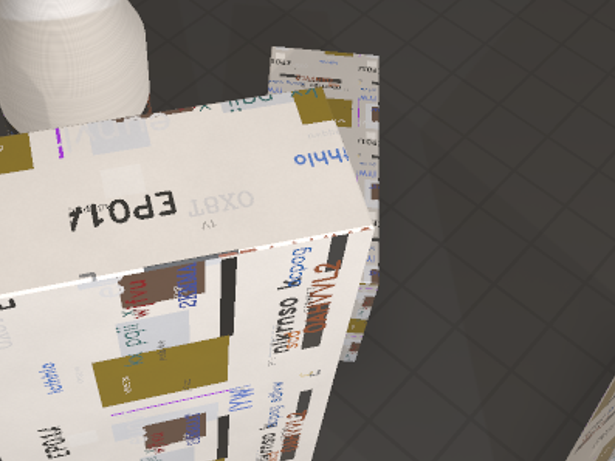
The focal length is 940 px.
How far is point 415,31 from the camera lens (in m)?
0.730

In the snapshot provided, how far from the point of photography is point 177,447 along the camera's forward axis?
36.2 centimetres

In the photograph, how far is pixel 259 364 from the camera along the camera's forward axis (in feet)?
1.037

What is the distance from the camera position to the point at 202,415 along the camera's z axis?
1.118 feet

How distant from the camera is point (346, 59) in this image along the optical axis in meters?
0.575

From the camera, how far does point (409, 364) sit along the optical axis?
57.5 cm

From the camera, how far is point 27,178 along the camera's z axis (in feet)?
0.846

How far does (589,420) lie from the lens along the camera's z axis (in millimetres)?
564
